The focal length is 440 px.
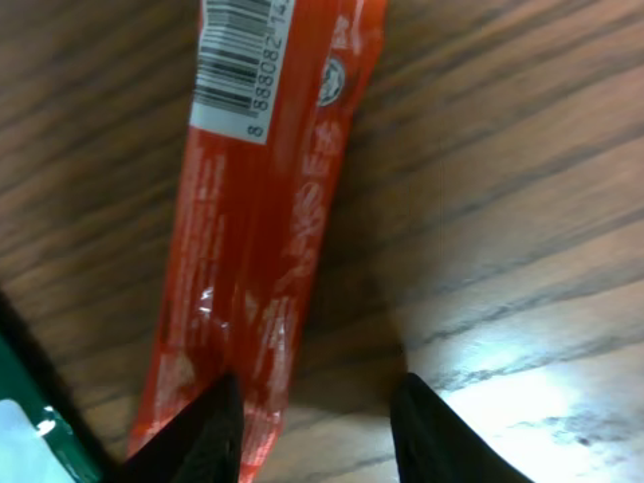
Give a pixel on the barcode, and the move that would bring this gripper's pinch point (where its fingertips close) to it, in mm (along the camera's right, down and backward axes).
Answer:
(238, 54), offset (-13, -69, 14)

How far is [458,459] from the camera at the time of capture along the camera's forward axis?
60mm

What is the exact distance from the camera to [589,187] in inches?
3.40

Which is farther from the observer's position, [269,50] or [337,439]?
[337,439]

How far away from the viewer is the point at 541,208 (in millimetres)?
88

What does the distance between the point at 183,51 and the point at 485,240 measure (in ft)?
0.234

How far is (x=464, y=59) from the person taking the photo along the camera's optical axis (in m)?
0.082

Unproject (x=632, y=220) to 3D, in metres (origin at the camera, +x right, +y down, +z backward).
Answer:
(0.062, -0.004, -0.087)

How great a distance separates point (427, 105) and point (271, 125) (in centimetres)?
3.0

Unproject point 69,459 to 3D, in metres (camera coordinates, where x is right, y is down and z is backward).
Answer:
(-0.058, 0.050, -0.098)

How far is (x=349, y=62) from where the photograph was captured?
82mm

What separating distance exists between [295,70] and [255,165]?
0.76 inches

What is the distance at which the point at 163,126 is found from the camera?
0.088 m

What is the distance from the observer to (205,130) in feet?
0.274

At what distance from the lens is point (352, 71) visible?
8.3 centimetres

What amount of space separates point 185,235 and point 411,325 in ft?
0.168
